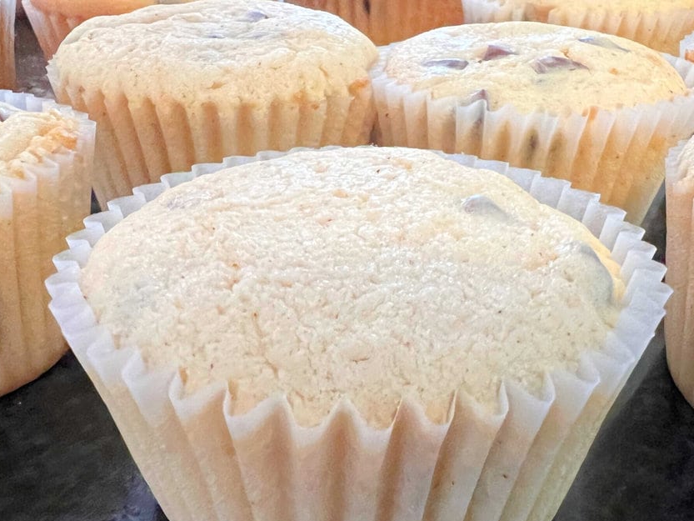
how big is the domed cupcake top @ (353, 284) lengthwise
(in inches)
2.6 inches end to end.

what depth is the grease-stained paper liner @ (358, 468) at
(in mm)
Roughly 124 millimeters.

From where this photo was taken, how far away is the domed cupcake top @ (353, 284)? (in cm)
It's roughly 13.2 centimeters from the lens.

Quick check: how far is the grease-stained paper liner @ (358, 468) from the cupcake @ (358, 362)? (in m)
Just about 0.012 meters.

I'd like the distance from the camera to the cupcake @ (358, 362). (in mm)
125 millimeters or so.

